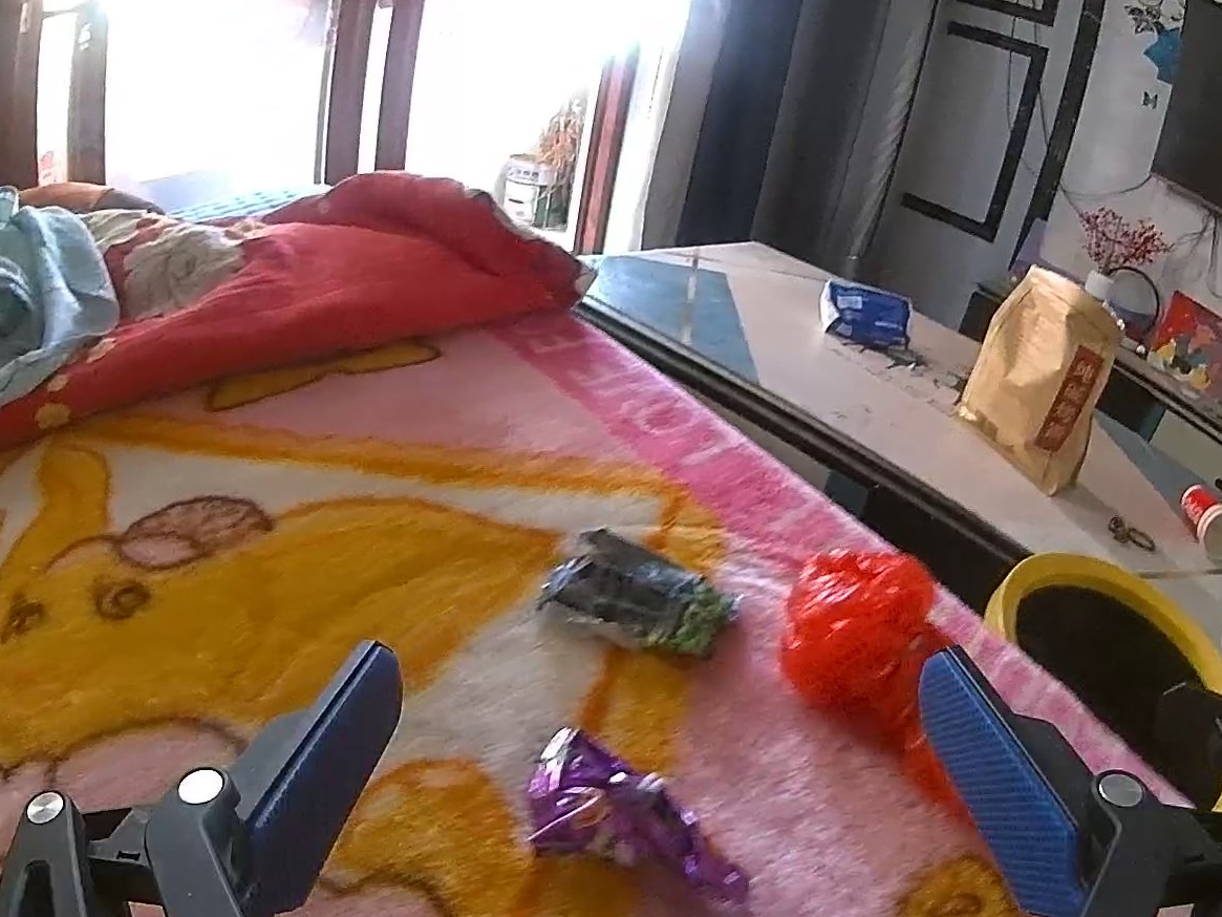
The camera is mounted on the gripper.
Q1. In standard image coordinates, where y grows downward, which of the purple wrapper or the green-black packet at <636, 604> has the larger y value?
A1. The purple wrapper.

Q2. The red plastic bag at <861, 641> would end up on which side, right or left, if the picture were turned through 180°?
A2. Left.

